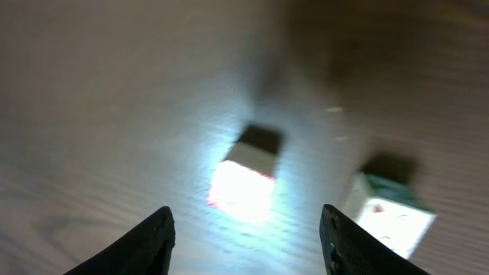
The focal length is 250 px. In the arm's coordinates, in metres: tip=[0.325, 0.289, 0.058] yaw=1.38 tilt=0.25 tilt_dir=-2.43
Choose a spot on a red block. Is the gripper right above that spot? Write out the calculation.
Red block: pixel (248, 175)
Going straight down, the gripper lands at: (256, 184)
Error right in the picture ~ -0.004 m
Error up in the picture ~ 0.005 m
Picture right, in the arm's axes = (cos(yaw), sin(yaw)) = (cos(1.38), sin(1.38)) = (0.190, 0.982)
Picture up, in the arm's axes = (-sin(yaw), cos(yaw)) = (-0.982, 0.190)
Move = error right * picture right + error up * picture up = -0.004 * (0.190, 0.982) + 0.005 * (-0.982, 0.190) = (-0.006, -0.003) m
New position = tip + move = (0.325, 0.289) + (-0.006, -0.003) = (0.319, 0.286) m
Length of the move = sqrt((-0.006)**2 + (-0.003)**2) = 0.007 m
Lined up (within 0.02 m)? 0.007 < 0.02, so yes
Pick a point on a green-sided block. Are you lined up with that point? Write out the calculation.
Green-sided block: pixel (390, 208)
Going straight down, the gripper lands at: (256, 184)
Error right in the picture ~ 0.065 m
Error up in the picture ~ -0.006 m
Picture right, in the arm's axes = (cos(yaw), sin(yaw)) = (cos(1.38), sin(1.38)) = (0.190, 0.982)
Picture up, in the arm's axes = (-sin(yaw), cos(yaw)) = (-0.982, 0.190)
Move = error right * picture right + error up * picture up = 0.065 * (0.190, 0.982) + (-0.006) * (-0.982, 0.190) = (0.018, 0.063) m
New position = tip + move = (0.325, 0.289) + (0.018, 0.063) = (0.343, 0.352) m
Length of the move = sqrt(0.018**2 + 0.063**2) = 0.066 m
Lined up (within 0.02 m)? 0.066 >= 0.02, so no
